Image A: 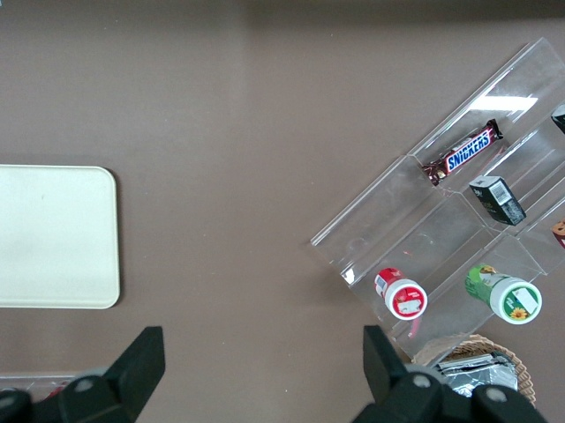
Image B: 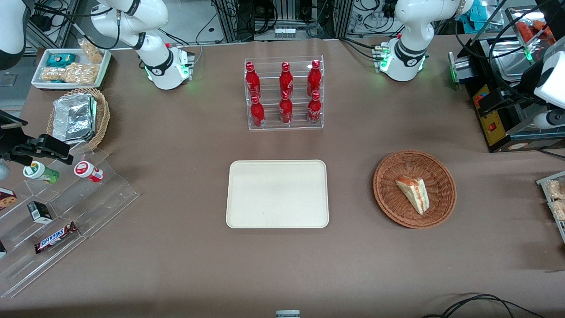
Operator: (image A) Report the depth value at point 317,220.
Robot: 62.0 centimeters.
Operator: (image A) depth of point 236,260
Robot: 62.9 centimeters.
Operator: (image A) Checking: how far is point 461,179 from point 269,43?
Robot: 39.3 centimeters.
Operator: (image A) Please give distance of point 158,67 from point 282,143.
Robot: 24.3 centimeters.
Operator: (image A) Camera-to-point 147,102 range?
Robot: 60.1 centimeters.
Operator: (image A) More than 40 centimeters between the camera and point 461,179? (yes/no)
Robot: Yes.
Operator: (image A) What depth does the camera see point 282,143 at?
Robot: 60.5 centimeters.
